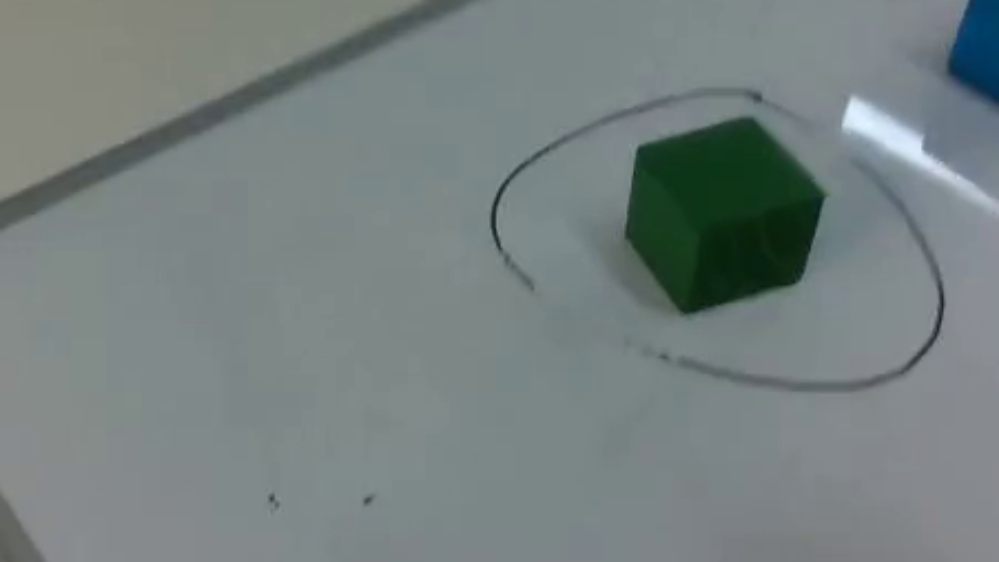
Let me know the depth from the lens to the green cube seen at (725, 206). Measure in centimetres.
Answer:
48.0 centimetres
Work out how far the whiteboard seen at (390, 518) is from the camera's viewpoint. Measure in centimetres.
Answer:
45.9 centimetres
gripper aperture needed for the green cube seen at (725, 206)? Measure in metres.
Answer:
0.071 metres
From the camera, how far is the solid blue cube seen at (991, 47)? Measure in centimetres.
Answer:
57.0 centimetres
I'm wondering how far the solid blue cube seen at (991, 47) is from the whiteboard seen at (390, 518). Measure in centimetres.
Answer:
33.1 centimetres
